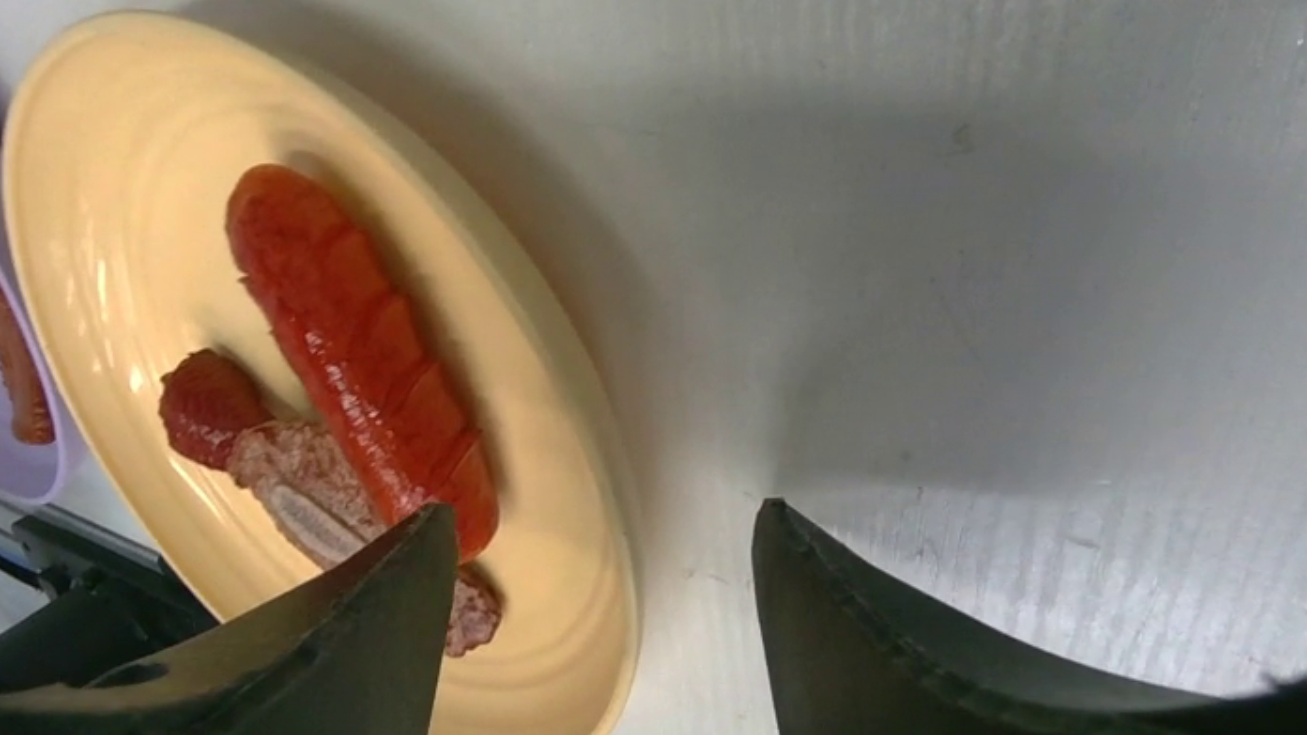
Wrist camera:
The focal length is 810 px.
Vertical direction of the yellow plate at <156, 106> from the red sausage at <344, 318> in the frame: up
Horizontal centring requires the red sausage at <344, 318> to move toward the right.
